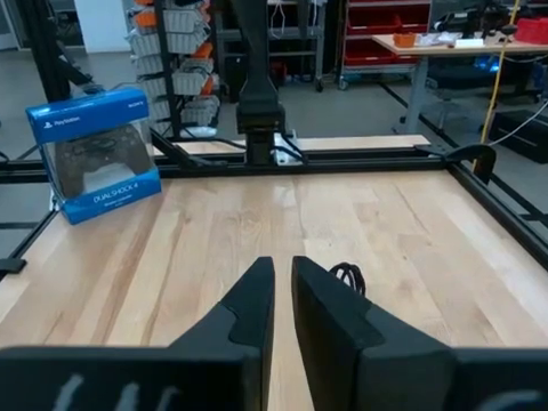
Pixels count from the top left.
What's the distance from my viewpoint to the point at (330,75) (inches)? 169.3
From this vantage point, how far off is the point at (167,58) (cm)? 246.3
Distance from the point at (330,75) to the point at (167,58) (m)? 2.344
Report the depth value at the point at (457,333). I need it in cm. 40.3
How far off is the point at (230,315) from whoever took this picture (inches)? 2.7
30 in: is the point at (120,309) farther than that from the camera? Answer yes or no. No.
